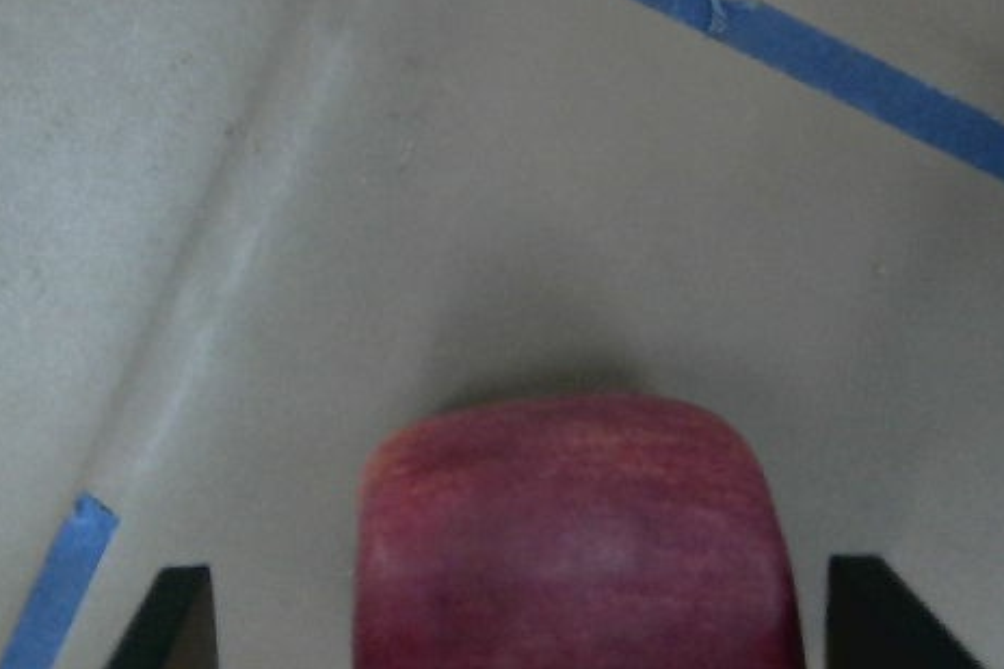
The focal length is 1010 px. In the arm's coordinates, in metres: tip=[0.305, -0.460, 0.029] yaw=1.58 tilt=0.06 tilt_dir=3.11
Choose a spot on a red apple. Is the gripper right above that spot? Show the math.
Red apple: at (576, 568)
Going straight down, the gripper lands at: (513, 583)
Error right in the image: about 0.007 m
Error up in the image: about 0.011 m
Image right, in the arm's axes = (cos(yaw), sin(yaw)) = (cos(1.58), sin(1.58)) = (-0.009, 1.000)
Image up, in the arm's axes = (-sin(yaw), cos(yaw)) = (-1.000, -0.009)
Move = error right * image right + error up * image up = 0.007 * (-0.009, 1.000) + 0.011 * (-1.000, -0.009) = (-0.011, 0.007) m
Goal = tip + move = (0.305, -0.460) + (-0.011, 0.007) = (0.294, -0.453) m
Distance to move = sqrt((-0.011)^2 + 0.007^2) = 0.013 m
Lined up (within 0.02 m)? 0.013 < 0.02, so yes
